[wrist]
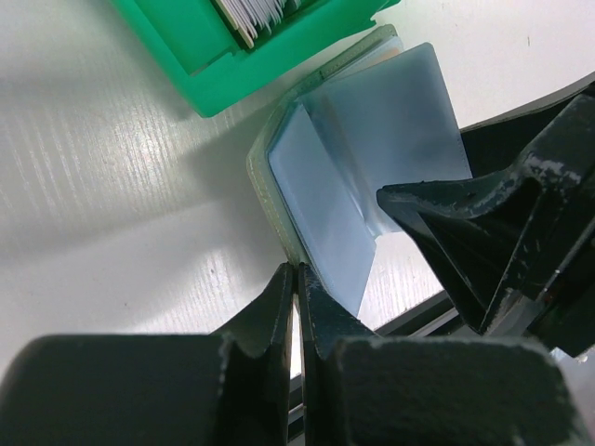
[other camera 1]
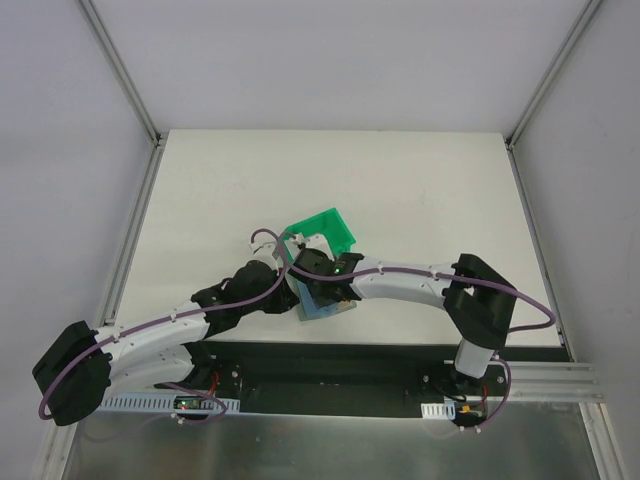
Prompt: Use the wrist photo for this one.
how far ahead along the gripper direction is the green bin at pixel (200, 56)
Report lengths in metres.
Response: 0.039

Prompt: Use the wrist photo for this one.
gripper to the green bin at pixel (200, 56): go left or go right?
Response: left

